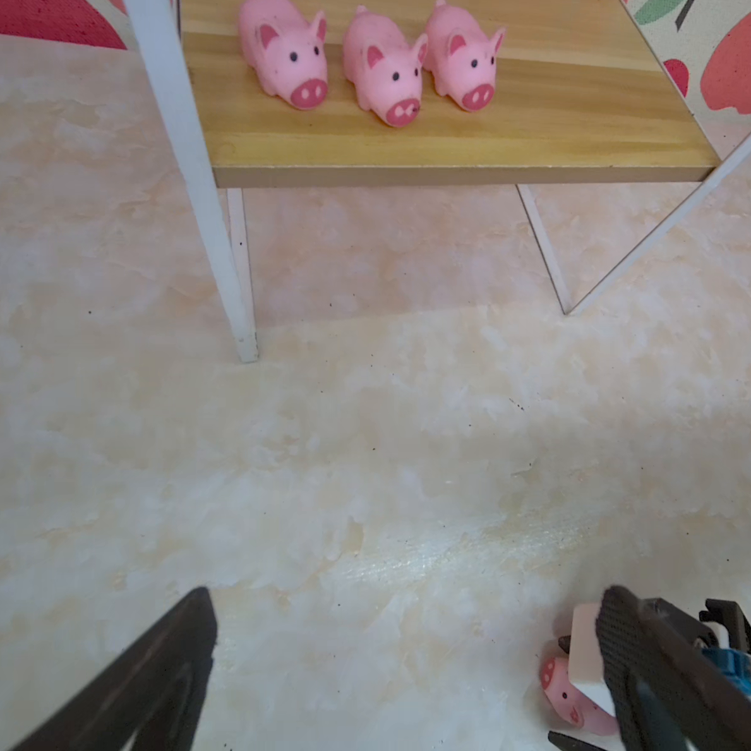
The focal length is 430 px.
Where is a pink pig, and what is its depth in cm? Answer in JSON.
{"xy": [281, 42], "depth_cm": 17.4}
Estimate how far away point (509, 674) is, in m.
0.269
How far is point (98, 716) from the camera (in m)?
0.061
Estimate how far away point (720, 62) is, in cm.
54.6
